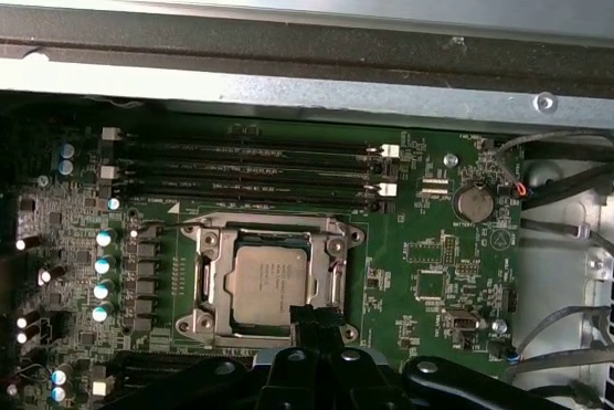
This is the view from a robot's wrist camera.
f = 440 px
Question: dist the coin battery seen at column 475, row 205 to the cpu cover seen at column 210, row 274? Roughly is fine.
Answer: Straight line: 0.15 m.

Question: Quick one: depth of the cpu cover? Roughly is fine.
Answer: Approximately 0.24 m.

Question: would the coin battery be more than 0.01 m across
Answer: Yes

